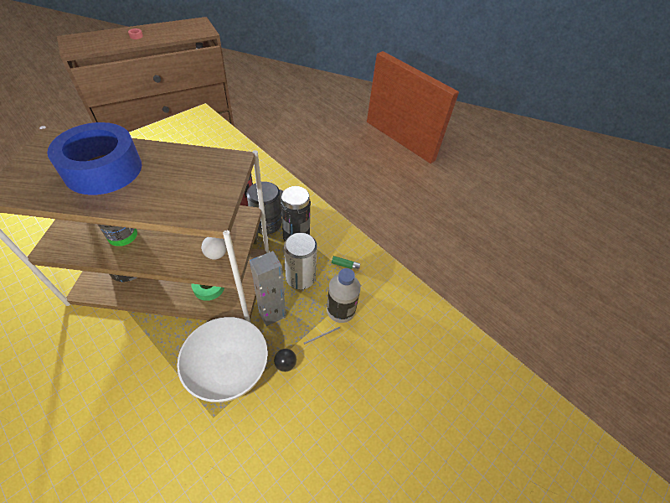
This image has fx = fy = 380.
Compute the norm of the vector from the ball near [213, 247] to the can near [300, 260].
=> 16.9 cm.
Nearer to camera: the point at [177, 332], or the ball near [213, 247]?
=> The ball near [213, 247].
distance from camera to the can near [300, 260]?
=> 75.0 cm.
